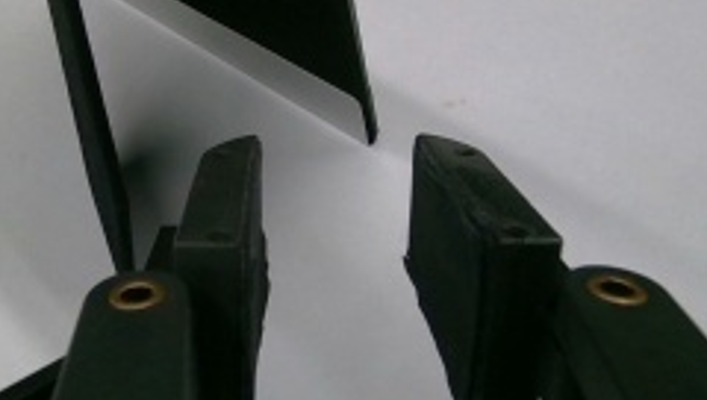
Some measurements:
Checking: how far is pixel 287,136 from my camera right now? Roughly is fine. Roughly 21 centimeters from the viewpoint.
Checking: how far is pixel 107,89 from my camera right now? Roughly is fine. Roughly 22 centimeters from the viewpoint.
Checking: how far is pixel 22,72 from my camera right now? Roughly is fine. Roughly 23 centimeters from the viewpoint.
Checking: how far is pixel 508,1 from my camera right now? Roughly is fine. Roughly 26 centimeters from the viewpoint.
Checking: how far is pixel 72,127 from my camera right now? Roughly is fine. Roughly 21 centimeters from the viewpoint.
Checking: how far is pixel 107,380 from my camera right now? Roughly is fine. Roughly 6 centimeters from the viewpoint.
